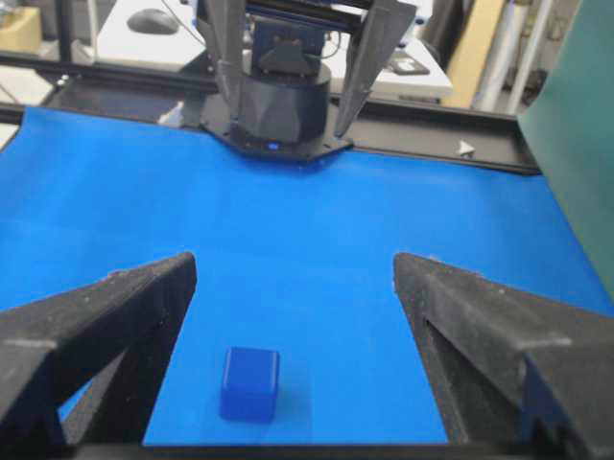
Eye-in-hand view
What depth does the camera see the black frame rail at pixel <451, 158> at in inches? Estimated at 32 in.
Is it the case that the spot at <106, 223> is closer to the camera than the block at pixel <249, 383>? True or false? false
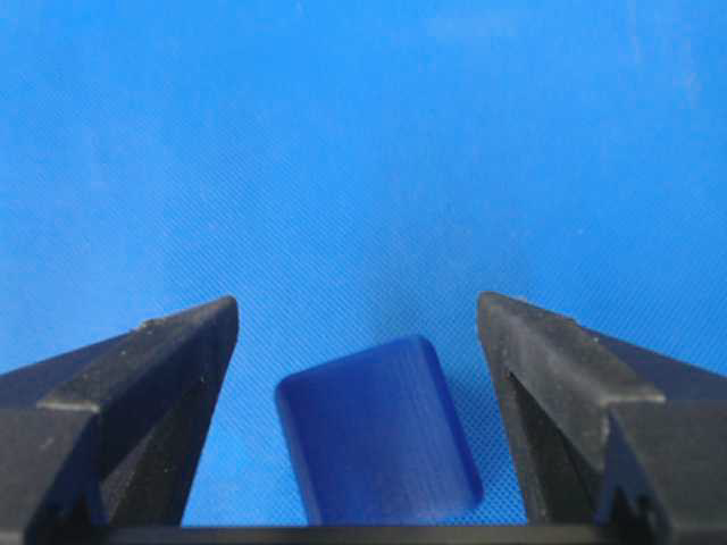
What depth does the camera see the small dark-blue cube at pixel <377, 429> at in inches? Estimated at 6 in.
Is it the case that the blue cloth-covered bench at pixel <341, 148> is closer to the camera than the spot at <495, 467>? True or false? false
